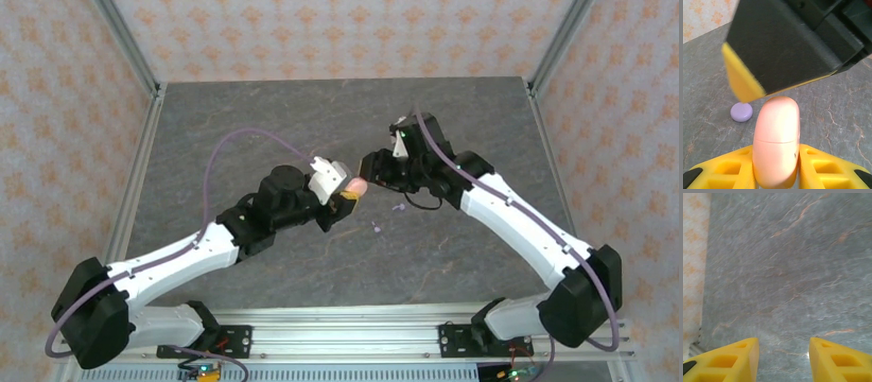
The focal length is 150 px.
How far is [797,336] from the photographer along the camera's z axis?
1.088 ft

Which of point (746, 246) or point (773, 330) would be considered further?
point (746, 246)

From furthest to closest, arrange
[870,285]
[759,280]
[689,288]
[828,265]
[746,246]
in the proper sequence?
[689,288] → [746,246] → [759,280] → [828,265] → [870,285]

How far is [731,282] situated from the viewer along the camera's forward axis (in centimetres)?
50.3

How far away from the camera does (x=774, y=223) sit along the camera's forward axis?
0.39m

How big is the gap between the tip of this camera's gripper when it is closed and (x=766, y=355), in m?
0.33

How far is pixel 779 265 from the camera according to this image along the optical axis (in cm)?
37.5

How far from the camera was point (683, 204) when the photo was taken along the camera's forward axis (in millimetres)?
630

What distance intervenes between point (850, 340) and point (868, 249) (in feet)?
0.52

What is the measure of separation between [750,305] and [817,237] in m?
0.25

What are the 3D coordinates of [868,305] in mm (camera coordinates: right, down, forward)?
(150, 30, 246)

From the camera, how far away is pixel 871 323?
0.24 meters

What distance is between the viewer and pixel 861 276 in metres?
0.26

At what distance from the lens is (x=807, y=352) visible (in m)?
0.31

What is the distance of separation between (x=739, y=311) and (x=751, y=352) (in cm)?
41.0

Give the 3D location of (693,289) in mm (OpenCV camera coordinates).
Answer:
(-366, 8, 681)

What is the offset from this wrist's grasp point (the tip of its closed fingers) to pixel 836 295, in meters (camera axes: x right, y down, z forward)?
(0.106, -0.019, 0.187)

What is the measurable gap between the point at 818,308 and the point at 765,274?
168 millimetres

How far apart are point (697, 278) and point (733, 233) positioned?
30.8 cm

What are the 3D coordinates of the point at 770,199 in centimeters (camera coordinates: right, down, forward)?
(-1.9, -23.5, 40.7)

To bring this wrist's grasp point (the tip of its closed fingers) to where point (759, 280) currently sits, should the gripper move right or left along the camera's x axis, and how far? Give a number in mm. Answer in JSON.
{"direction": "left", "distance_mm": 52}

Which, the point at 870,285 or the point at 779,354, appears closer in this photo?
the point at 870,285

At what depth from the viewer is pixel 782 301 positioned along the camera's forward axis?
36.3cm

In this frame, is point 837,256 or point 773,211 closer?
point 837,256

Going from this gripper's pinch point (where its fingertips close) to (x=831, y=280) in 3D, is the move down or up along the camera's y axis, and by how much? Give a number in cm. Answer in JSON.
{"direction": "up", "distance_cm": 4.7}

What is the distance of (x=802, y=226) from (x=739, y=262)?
231mm

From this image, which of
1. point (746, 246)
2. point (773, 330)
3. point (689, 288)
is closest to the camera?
point (773, 330)
